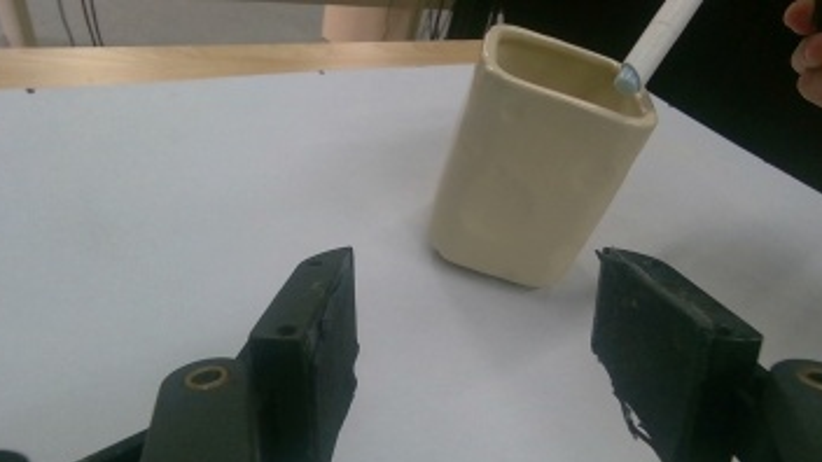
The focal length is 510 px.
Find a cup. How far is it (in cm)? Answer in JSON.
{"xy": [554, 134], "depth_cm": 21.7}
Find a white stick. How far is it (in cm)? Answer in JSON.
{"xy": [645, 47], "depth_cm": 24.8}
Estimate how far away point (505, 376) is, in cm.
23.9
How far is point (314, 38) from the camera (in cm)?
237.1
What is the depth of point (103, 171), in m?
0.266
